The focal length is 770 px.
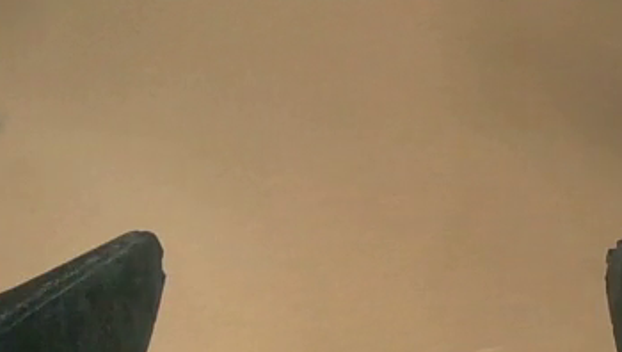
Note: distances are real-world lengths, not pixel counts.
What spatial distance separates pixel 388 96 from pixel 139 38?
10.5 centimetres

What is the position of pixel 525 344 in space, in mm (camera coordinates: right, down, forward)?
(91, 71, 320)

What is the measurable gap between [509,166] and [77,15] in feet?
0.62

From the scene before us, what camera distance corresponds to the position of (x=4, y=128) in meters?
0.34

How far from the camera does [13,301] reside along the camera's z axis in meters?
0.11

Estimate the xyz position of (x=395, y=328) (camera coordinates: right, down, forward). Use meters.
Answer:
(0.037, 0.064, 0.328)

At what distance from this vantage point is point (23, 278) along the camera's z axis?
35.1 cm

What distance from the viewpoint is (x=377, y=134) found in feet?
1.04

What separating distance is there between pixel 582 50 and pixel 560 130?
0.110 feet

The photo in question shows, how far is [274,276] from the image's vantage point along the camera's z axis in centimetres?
33.3

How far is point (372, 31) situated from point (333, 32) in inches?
0.63

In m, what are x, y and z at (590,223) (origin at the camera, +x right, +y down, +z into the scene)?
(0.116, 0.020, 0.308)

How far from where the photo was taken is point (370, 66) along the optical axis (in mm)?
314

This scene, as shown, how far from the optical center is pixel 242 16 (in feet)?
1.05

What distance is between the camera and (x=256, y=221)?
0.33 metres

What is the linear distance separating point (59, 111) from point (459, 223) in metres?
0.17

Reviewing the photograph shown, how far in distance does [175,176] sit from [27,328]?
231 millimetres

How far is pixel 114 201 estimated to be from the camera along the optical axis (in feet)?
1.11
